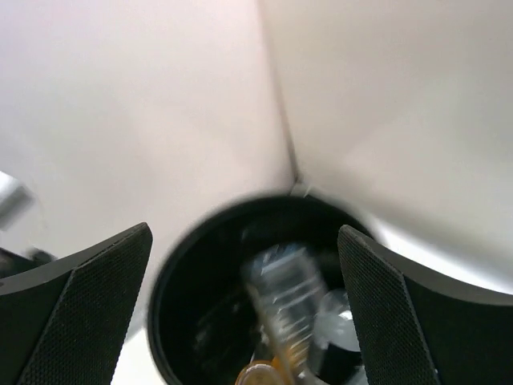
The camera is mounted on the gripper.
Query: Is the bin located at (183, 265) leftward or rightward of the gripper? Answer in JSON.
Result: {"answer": "left"}
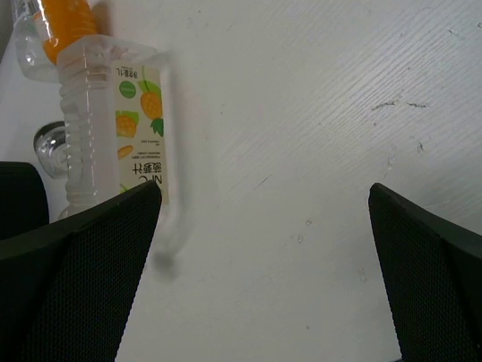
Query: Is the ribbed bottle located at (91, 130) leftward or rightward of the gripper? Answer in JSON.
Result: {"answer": "left"}
